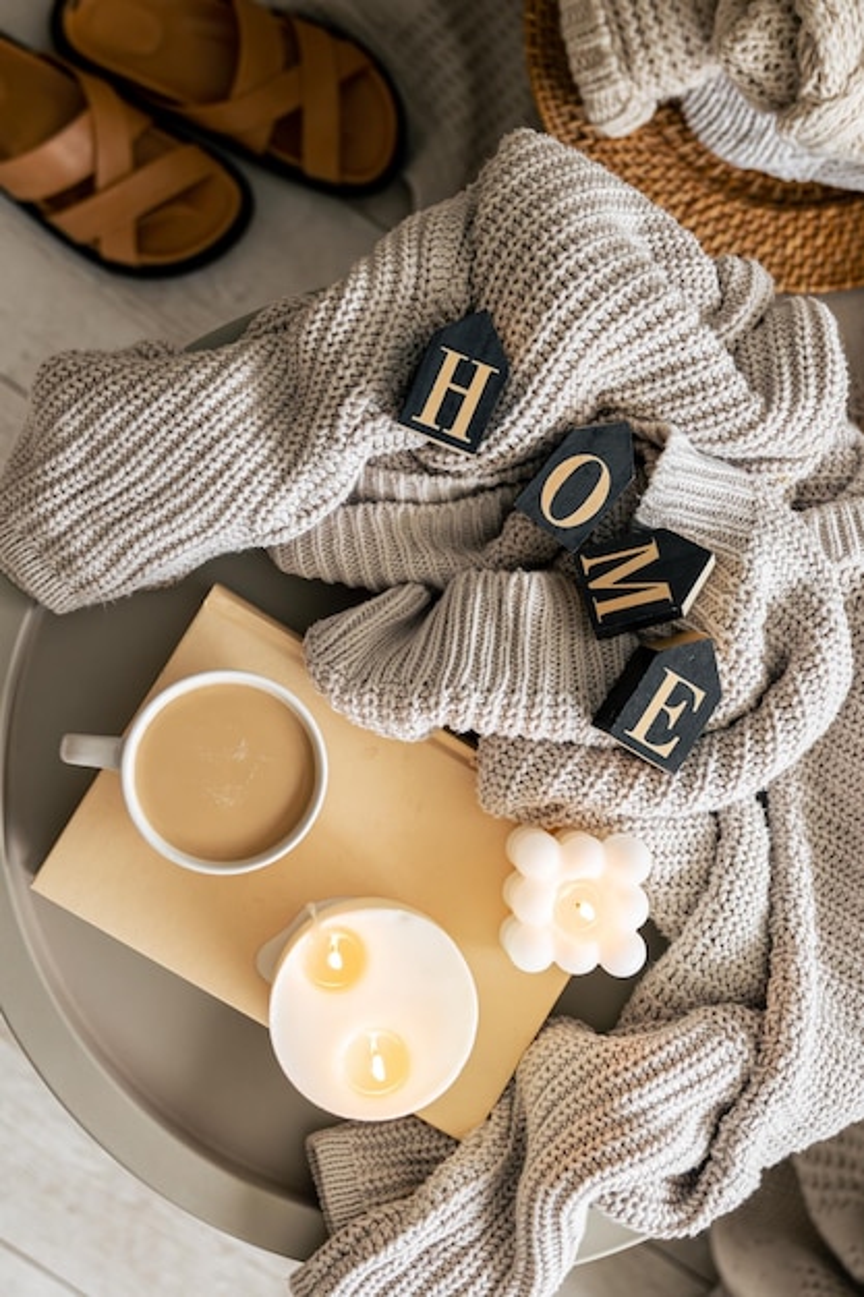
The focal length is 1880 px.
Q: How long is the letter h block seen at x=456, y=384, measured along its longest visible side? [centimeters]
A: 5.9 centimetres.
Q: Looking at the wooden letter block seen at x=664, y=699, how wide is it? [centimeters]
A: 4.1 centimetres.
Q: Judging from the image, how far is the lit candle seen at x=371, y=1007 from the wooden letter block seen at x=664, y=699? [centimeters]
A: 19.5 centimetres.
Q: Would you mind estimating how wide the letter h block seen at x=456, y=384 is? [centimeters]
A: 3.7 centimetres.
